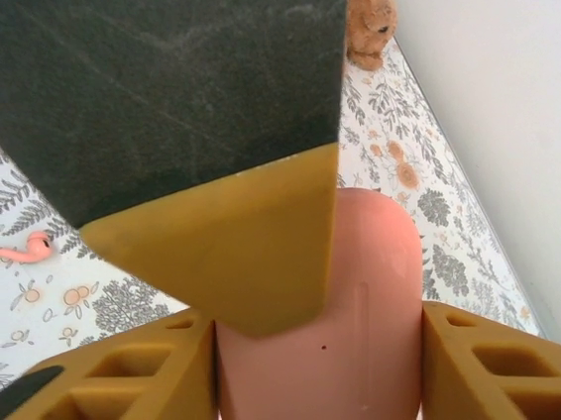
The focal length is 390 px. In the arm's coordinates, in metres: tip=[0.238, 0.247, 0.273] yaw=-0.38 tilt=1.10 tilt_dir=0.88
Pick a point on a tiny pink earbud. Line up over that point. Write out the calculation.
Tiny pink earbud: pixel (31, 251)
Going straight down, the gripper lands at: (320, 323)
Error right in the image: about -0.093 m
Error up in the image: about 0.087 m
Image right, in the arm's axes = (cos(yaw), sin(yaw)) = (cos(-0.38), sin(-0.38)) = (0.929, -0.371)
Image up, in the arm's axes = (-sin(yaw), cos(yaw)) = (0.371, 0.929)
Move = error right * image right + error up * image up = -0.093 * (0.929, -0.371) + 0.087 * (0.371, 0.929) = (-0.054, 0.115) m
Target = tip + move = (0.238, 0.247) + (-0.054, 0.115) = (0.184, 0.362) m
Length of the move = sqrt((-0.054)^2 + 0.115^2) = 0.127 m
Lined up already (within 0.02 m)? 0.127 >= 0.02, so no
